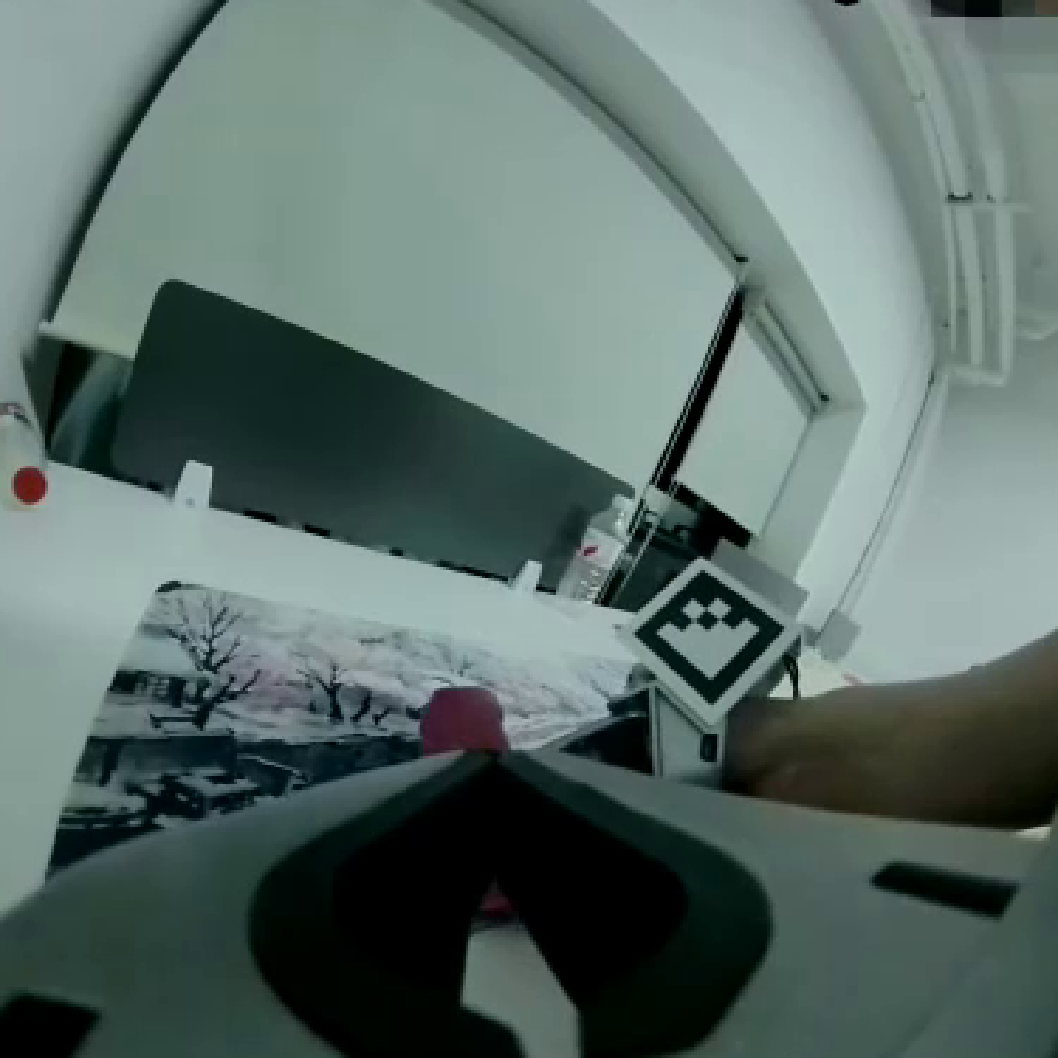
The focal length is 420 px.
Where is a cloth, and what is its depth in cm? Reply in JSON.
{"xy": [464, 720], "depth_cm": 24.1}
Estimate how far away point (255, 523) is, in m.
0.515
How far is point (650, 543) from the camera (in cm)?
137.8
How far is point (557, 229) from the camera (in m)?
0.709
